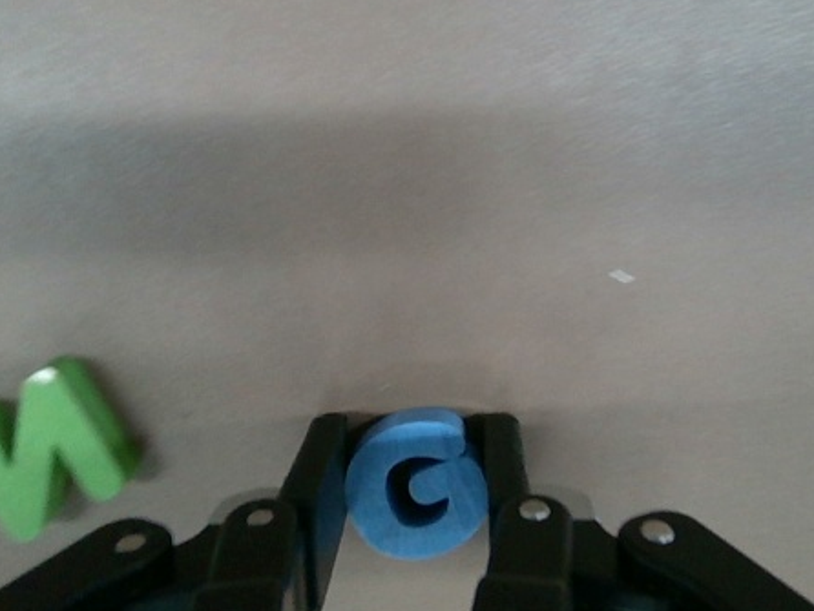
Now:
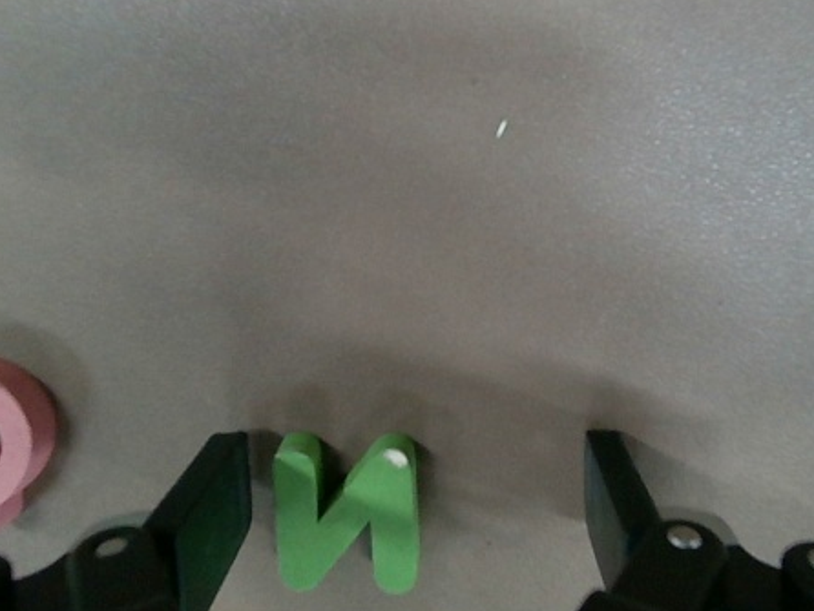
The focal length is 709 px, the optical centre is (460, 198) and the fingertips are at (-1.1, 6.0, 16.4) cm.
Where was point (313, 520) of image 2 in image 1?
[4, 466]
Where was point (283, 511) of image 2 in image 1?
out of view
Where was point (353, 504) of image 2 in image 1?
[30, 435]
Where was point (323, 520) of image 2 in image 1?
[14, 462]
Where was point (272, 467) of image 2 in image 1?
out of view
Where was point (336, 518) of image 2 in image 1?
[25, 456]
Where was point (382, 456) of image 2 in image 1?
[32, 379]
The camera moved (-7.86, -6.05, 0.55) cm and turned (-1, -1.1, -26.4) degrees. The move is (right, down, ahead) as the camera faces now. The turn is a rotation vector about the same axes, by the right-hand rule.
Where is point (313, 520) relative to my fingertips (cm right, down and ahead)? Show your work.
In image 1: (4, 466)
Lens distortion: small
Without the rotation = (4, 466) rotated by (1, 1.1, 26.4) degrees = (-43, 226)
Shift in x = -43 - 313 = -356 px
Pixels from centre = -43 - 460 = -503 px
Depth = (focal length · move right - pixels from centre · move ahead) / shift = (709 · (-7.86) - (-503) · 0.55) / (-356) = (-5572.74 - (-276.65)) / (-356) = -5296.09 / (-356) = 14.9 cm
Right of the camera = (x - centre x) · depth / focal length = (313 - 460) · 14.9 / 709 = -3.1 cm
Down from the camera = (y - centre y) · depth / focal length = (520 - 198) · 14.9 / 709 = 6.8 cm
Offset = (right, down, depth) - fingertips = (-3.1, 6.8, 14.9) - (-1.1, 6.0, 16.4) = (-2.0, 0.8, -1.5) cm
Between the fingers? maybe
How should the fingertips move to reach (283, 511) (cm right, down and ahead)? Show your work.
In image 1: out of view, so can't triangulate
Estimated depth ≈ 14.7 cm
Right of the camera = (x - centre x) · depth / focal length = (283 - 460) · 14.7 / 709 = -3.7 cm
Down from the camera = (y - centre y) · depth / focal length = (511 - 198) · 14.7 / 709 = 6.5 cm
Offset = (right, down, depth) - fingertips = (-3.7, 6.5, 14.7) - (-1.1, 6.0, 16.4) = (-2.6, 0.5, -1.7) cm
Between the fingers? maybe
